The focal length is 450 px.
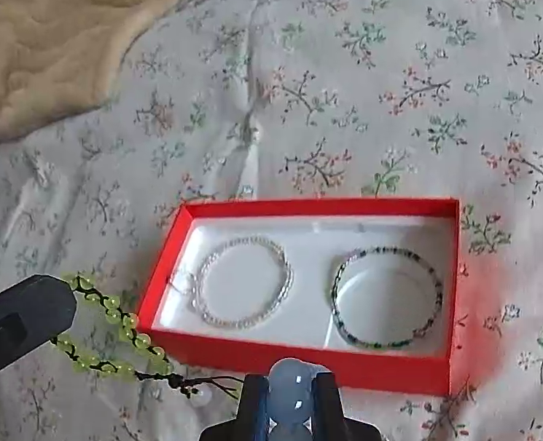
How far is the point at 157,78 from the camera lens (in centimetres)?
47.9

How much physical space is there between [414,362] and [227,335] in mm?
111

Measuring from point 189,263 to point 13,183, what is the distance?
0.469 meters

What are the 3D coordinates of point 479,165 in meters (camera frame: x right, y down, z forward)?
(0.144, -0.042, 0.289)

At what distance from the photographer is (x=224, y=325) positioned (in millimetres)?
255

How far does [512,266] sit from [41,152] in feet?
1.869

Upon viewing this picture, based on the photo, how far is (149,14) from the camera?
56.9cm

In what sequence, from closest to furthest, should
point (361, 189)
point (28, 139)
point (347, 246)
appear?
1. point (347, 246)
2. point (361, 189)
3. point (28, 139)

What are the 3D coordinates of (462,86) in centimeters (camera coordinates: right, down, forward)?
(15.4, -11.4, 33.3)

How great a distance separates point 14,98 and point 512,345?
2.457ft

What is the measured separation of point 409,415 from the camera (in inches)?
8.54

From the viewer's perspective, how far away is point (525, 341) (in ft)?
0.688

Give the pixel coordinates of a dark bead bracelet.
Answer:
(385,307)

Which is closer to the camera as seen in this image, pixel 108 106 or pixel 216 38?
pixel 216 38

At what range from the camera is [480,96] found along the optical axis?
1.054 ft

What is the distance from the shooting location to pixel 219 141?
1.341 ft

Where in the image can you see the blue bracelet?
[293, 402]

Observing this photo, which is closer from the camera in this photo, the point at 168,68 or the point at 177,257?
the point at 177,257

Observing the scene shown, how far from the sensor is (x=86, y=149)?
517mm

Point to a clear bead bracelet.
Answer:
[244, 281]

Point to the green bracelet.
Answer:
(117,319)
